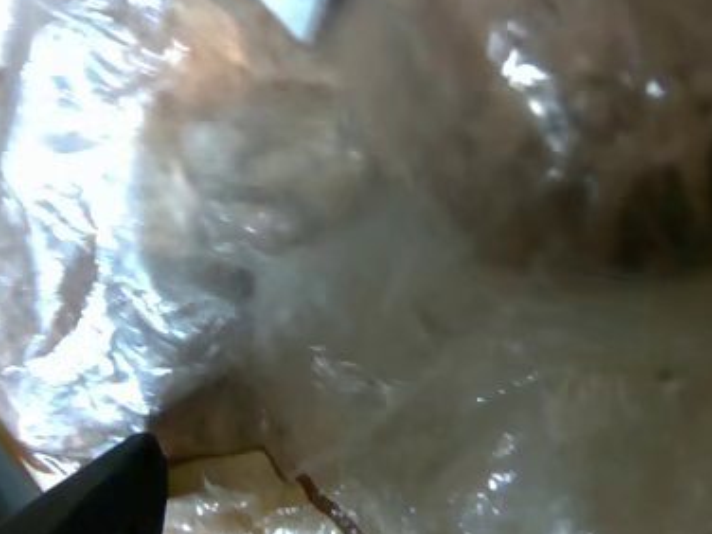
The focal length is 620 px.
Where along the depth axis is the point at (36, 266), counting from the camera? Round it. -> 11 centimetres
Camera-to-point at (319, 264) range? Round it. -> 9 centimetres
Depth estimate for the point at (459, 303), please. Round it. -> 9 centimetres
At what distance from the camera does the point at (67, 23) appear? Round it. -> 10 centimetres
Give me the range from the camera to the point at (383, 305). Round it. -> 9 centimetres
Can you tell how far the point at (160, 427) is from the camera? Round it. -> 11 centimetres
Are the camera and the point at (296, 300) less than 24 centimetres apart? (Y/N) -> Y
